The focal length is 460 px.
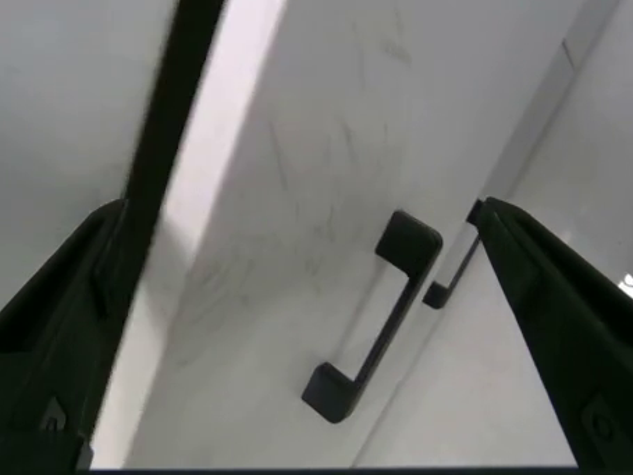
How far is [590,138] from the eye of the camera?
0.505m

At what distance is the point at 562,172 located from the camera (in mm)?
523

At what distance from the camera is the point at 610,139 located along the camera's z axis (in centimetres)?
49.6

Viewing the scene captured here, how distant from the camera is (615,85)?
495 mm

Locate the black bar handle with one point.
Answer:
(393,325)

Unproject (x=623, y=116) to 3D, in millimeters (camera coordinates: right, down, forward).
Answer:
(309, -122, 490)

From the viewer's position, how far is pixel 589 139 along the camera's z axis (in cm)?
50.6

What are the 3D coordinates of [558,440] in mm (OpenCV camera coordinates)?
(270, 228, 531)

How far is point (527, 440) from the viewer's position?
54.2 centimetres

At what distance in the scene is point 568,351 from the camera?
94 mm

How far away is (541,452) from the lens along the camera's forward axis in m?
0.536

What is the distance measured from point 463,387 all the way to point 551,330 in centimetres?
52.4

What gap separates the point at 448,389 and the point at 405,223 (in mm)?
443
